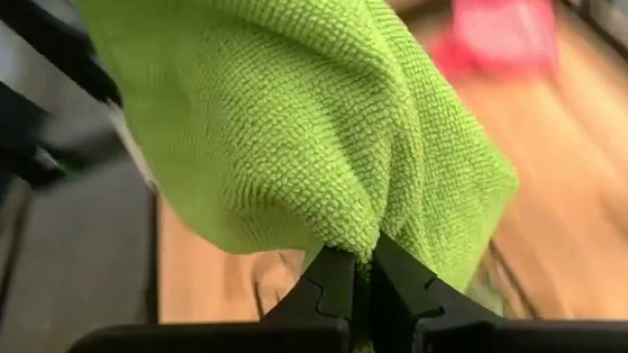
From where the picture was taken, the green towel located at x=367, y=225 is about 9 centimeters away.
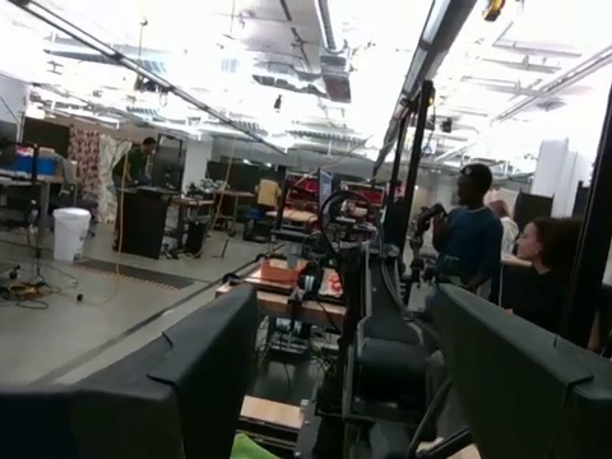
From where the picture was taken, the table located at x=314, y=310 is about 183 centimeters away.
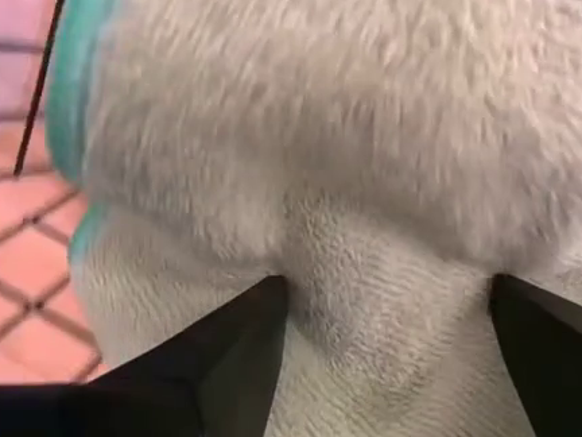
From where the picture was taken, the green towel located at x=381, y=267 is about 10 centimeters away.
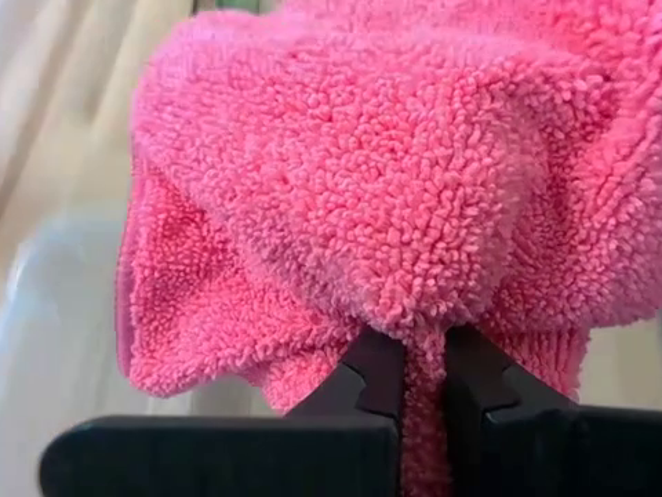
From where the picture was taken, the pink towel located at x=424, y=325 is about 9 centimeters away.
